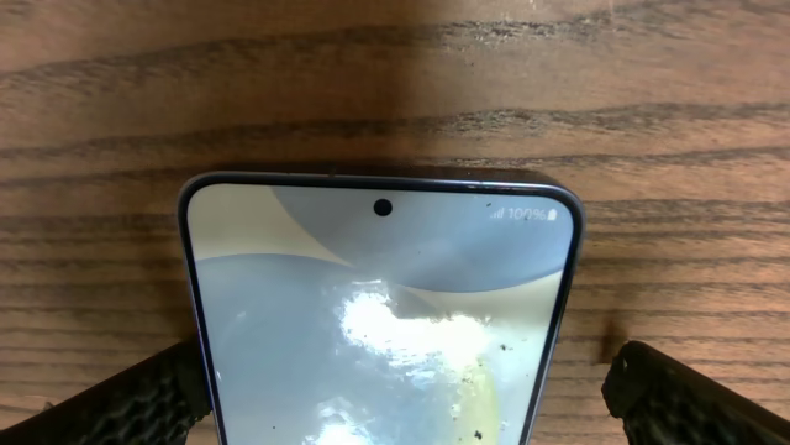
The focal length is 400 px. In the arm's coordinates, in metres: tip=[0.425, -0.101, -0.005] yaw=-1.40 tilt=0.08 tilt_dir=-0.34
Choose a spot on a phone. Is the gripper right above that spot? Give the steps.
Phone: pixel (379, 284)
Spot straight below the gripper: (392, 365)
Error right in the picture ≈ -0.003 m
Error up in the picture ≈ 0.024 m
Picture right, in the arm's axes = (cos(yaw), sin(yaw)) = (cos(-1.40), sin(-1.40)) = (0.170, -0.985)
Picture up, in the arm's axes = (-sin(yaw), cos(yaw)) = (0.985, 0.170)
Move = error right × picture right + error up × picture up = -0.003 × (0.170, -0.985) + 0.024 × (0.985, 0.170) = (0.023, 0.007) m
Goal = tip + move = (0.425, -0.101) + (0.023, 0.007) = (0.448, -0.094) m
Distance to move = √(0.023² + 0.007²) = 0.024 m
Lined up (within 0.02 m)? 0.024 ≥ 0.02, so no
